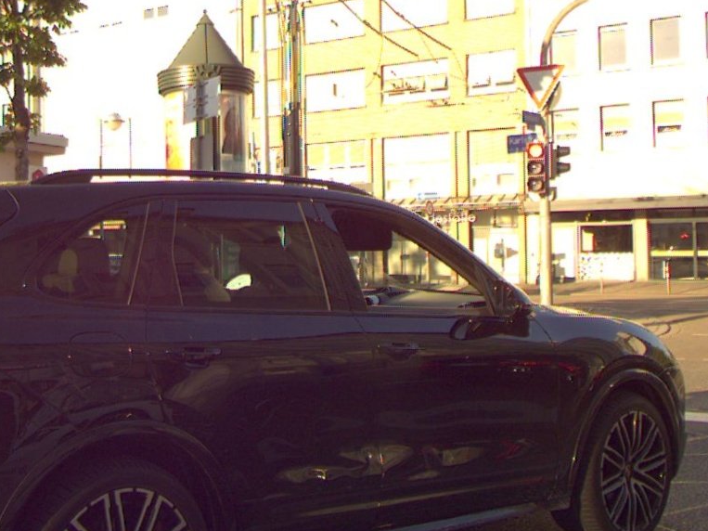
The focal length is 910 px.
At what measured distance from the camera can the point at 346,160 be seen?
4279 centimetres

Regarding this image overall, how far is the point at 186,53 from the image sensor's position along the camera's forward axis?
15.1 meters

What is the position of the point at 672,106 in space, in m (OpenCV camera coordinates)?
(11.68, -5.86, 37.95)

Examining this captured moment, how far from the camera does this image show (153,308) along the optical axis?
10.4 ft

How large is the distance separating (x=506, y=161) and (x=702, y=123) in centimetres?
714

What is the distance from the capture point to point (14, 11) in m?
9.97

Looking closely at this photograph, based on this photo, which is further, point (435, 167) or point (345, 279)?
point (435, 167)

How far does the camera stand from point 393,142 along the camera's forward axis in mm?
41934

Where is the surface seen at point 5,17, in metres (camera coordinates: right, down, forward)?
(-3.76, -2.60, 9.32)

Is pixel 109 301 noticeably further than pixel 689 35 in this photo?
No

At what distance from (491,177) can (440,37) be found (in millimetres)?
6208

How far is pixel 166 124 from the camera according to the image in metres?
15.2

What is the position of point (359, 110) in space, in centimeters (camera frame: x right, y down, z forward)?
(14, -680, 4226)

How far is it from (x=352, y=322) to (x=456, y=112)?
37.7 metres

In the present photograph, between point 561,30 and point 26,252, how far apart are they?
40.0 m

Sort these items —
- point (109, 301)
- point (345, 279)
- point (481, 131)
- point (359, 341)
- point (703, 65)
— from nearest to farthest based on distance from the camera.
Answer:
point (109, 301), point (359, 341), point (345, 279), point (703, 65), point (481, 131)

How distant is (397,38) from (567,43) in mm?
7631

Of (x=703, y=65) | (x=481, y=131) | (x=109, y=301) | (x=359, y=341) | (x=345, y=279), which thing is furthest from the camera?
(x=481, y=131)

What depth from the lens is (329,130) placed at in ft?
141

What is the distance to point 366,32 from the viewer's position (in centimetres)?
4205

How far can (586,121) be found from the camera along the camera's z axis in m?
38.9

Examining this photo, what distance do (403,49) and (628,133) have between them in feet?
31.9
